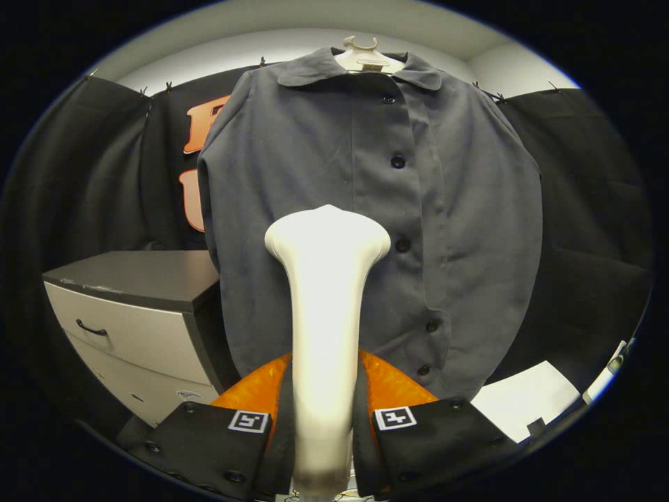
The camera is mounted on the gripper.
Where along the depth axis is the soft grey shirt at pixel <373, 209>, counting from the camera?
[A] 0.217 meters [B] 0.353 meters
A

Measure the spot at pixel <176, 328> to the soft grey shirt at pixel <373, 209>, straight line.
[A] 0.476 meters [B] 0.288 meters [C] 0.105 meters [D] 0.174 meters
B

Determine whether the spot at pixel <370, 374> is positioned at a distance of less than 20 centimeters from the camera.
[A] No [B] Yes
B

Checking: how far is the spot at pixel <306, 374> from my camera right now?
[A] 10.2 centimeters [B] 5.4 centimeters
A

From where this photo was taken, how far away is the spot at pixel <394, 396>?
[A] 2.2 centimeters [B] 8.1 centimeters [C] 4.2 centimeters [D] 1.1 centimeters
B

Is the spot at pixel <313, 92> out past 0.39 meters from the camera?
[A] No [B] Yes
A

